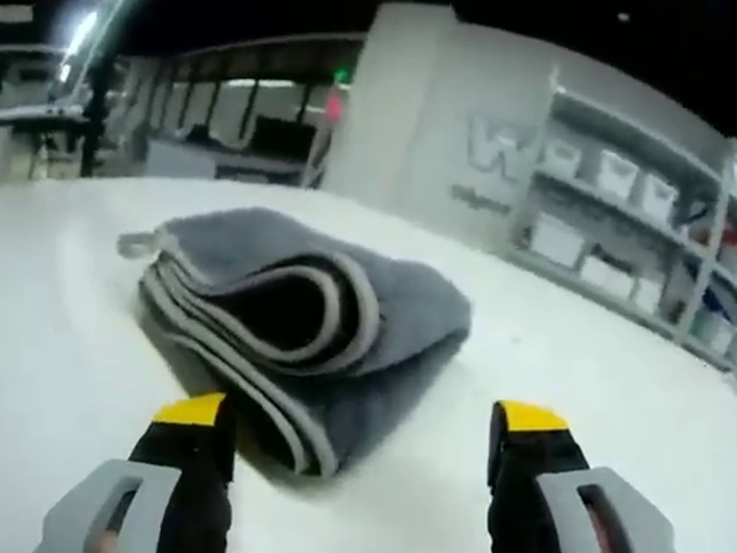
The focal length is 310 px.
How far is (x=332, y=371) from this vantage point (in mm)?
104

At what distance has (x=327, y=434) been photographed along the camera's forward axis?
10.1cm

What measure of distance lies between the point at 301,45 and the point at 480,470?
14.121ft

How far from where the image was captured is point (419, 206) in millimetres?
2539

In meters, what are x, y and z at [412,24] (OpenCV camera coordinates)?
(0.419, -2.181, 2.020)

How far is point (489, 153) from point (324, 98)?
6.752ft

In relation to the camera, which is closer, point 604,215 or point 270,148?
point 604,215

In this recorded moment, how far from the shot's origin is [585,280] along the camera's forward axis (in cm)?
172.0

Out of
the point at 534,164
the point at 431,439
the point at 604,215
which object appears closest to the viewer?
the point at 431,439

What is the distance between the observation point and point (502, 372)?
244mm

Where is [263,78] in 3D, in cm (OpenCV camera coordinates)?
(-139.7, -267.9, 339.6)

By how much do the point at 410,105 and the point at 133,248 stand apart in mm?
2524

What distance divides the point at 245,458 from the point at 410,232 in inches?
28.35

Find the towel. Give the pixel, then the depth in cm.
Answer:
(304, 321), 11.7 cm

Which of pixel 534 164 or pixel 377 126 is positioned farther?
pixel 377 126

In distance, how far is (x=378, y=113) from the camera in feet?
7.617

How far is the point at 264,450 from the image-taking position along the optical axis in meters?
0.116

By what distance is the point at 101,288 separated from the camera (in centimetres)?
16.5
